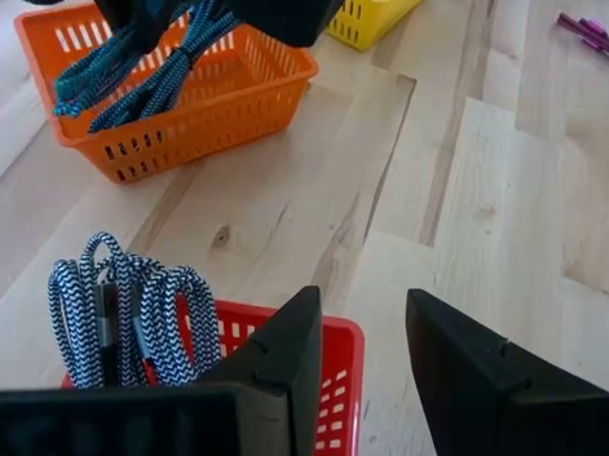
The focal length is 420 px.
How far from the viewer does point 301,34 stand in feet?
0.525

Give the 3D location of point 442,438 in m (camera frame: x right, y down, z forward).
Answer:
(0.028, 0.043, 0.083)

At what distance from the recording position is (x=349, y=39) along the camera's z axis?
1.193 ft

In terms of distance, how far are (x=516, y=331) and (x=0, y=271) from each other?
301 millimetres

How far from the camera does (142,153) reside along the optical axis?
10.20 inches

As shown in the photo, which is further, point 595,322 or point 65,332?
point 595,322

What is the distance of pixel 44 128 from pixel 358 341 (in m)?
0.257

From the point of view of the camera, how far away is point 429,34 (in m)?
0.389

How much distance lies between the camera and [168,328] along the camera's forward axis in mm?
153

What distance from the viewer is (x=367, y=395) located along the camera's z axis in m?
0.223

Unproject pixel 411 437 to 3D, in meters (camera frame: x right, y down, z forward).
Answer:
(0.056, 0.110, 0.214)

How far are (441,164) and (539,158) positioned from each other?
0.281 ft

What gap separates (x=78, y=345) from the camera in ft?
0.483

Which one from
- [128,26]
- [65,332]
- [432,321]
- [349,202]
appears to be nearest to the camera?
[432,321]

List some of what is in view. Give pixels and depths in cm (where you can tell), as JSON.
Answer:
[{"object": "red basket", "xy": [340, 376], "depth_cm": 17.8}, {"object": "black-and-white cable", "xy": [126, 318]}]

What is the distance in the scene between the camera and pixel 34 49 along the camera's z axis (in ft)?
0.849

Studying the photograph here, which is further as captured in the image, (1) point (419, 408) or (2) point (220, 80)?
(2) point (220, 80)

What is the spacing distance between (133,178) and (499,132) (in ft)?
0.912
